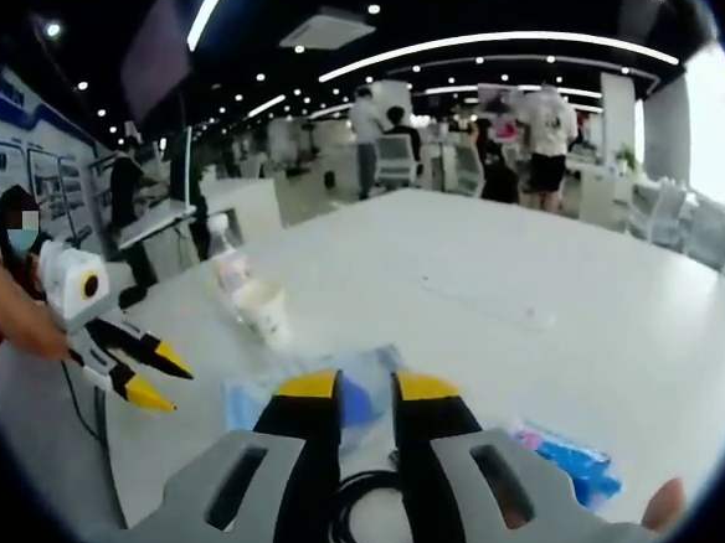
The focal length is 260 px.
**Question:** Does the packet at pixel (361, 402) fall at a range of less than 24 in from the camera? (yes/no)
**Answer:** yes

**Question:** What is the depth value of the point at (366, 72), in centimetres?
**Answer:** ~424 cm

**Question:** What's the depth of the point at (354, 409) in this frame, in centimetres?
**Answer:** ~24 cm

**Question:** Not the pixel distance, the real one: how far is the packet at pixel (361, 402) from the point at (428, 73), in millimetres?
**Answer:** ~5869 mm

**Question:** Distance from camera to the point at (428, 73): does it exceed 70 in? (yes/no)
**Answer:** yes

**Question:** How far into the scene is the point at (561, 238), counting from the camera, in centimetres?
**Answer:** ~55 cm

